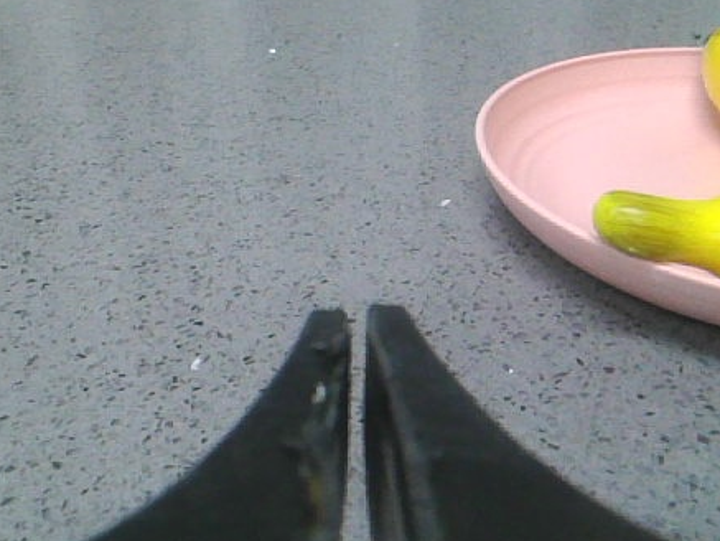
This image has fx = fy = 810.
1. In a list sorted by decreasing x-coordinate, would an object exactly at the image centre come after or before the pink plate located at <565, 141>?
After.
2. Hooking the pink plate located at <565, 141> and towing it rightward across the picture would take it which way, away from the centre or toward the centre?
Away from the centre.
